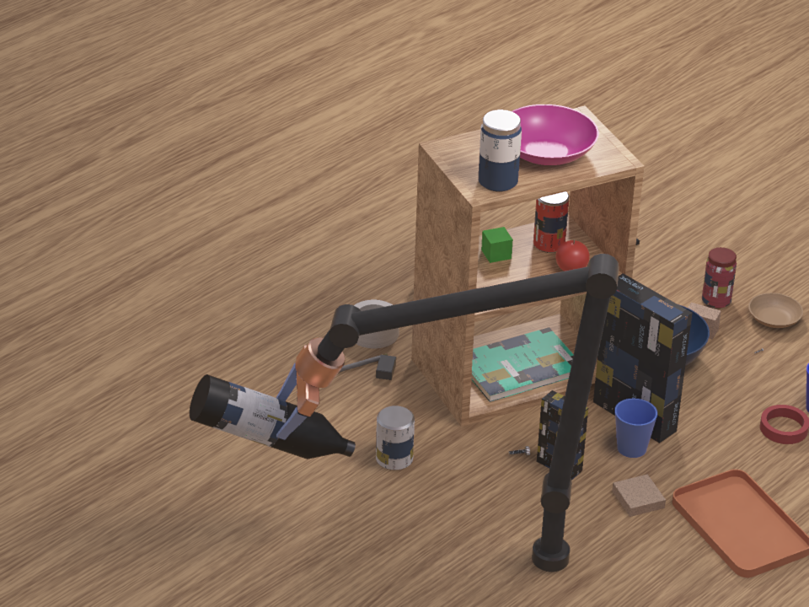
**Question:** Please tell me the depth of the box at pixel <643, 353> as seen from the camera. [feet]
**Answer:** 13.9 ft.

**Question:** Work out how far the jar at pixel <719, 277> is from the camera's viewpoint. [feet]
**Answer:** 15.2 ft.

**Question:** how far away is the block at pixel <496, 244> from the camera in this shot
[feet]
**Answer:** 14.2 ft.

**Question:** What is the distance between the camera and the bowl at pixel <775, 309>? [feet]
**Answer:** 15.4 ft.

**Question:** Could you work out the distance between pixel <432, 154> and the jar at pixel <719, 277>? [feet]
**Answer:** 2.7 ft.

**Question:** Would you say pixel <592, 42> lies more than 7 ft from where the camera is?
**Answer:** Yes.

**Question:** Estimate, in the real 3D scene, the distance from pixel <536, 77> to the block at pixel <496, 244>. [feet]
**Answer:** 4.1 ft.

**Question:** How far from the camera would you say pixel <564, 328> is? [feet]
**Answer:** 15.1 ft.

